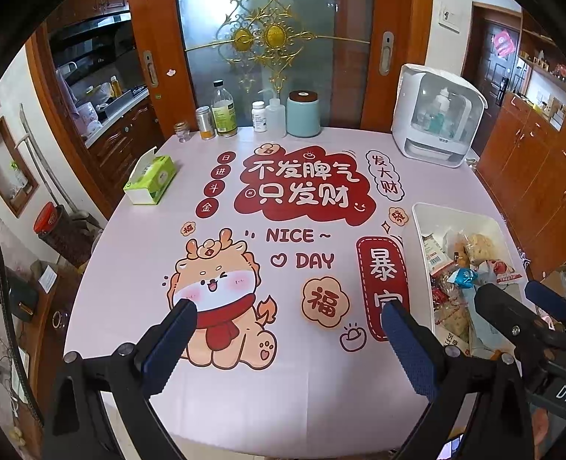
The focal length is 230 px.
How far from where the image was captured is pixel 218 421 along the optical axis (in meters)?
0.24

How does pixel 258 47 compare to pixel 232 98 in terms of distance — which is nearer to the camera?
pixel 258 47

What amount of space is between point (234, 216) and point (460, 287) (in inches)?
18.14

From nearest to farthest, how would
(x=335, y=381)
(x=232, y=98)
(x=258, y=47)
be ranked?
(x=335, y=381), (x=258, y=47), (x=232, y=98)

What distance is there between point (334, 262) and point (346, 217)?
0.11 metres

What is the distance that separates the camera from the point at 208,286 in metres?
0.38

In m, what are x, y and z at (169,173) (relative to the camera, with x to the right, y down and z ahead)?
(-0.308, -0.155, 0.555)

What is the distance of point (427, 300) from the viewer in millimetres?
268

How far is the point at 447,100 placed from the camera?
0.45 metres

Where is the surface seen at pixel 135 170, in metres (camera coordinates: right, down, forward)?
(-0.360, -0.148, 0.459)

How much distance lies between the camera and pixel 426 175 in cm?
55.7

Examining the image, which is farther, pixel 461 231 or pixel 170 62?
pixel 170 62

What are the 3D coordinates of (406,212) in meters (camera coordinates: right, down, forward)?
(0.283, -0.041, 0.468)

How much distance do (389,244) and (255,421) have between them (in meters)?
0.39

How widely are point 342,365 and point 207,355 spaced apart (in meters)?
0.21

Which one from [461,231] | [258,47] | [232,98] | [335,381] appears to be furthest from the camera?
[232,98]

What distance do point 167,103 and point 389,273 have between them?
2.904 ft

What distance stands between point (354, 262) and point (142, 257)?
42.9cm

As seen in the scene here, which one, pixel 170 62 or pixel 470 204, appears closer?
pixel 470 204

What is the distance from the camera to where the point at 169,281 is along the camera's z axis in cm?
38.4

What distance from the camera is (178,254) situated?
42.2cm

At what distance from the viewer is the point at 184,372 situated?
283 mm

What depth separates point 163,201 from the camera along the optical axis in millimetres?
522
